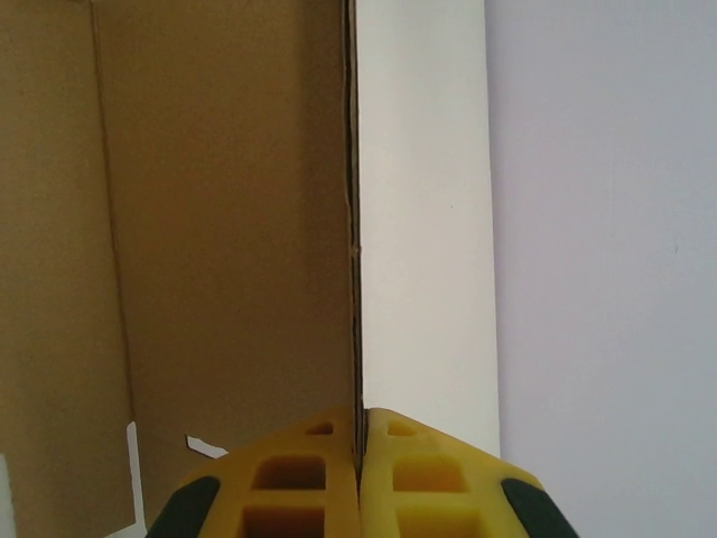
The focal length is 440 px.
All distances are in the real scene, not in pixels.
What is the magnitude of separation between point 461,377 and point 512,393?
12.0cm

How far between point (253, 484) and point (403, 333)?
286 millimetres

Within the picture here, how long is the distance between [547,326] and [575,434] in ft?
0.403

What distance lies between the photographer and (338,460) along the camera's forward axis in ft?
0.230

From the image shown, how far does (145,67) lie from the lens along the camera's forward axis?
0.138 m

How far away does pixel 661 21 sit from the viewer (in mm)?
376

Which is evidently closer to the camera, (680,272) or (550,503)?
(550,503)

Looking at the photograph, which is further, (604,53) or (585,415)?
(585,415)

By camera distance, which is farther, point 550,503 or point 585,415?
point 585,415

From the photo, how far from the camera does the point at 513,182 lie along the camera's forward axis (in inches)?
18.86

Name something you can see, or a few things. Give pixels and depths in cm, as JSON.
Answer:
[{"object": "paper box", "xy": [224, 224], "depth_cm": 12.9}]

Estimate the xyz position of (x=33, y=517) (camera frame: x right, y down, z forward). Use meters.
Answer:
(-0.112, 0.085, 0.148)

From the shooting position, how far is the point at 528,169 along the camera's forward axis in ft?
1.531

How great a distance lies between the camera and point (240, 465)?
0.068 metres

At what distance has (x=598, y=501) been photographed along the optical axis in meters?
0.477

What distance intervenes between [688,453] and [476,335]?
223 mm

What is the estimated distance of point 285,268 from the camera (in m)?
0.120

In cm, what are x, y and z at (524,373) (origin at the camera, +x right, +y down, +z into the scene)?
(19.0, 12.2, 50.5)
